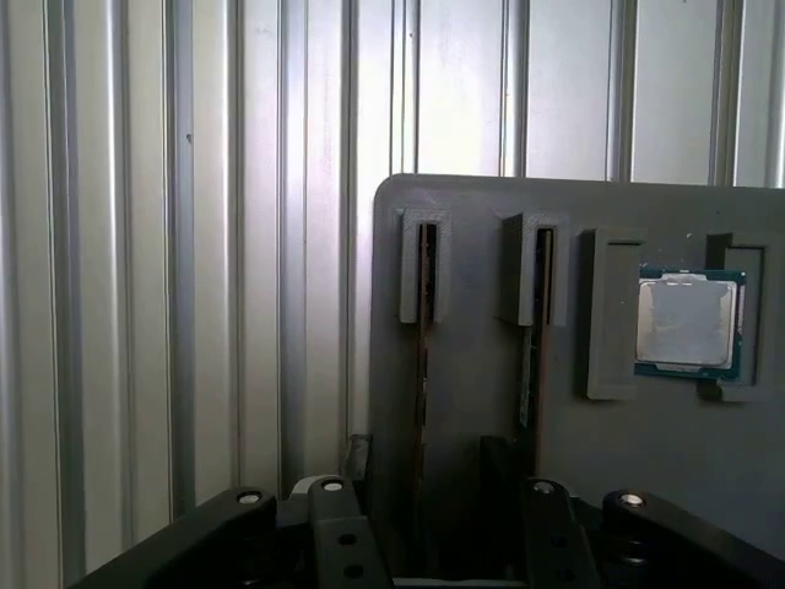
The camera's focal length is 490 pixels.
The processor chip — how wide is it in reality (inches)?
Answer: 1.3 inches.
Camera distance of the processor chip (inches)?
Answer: 6.4 inches.
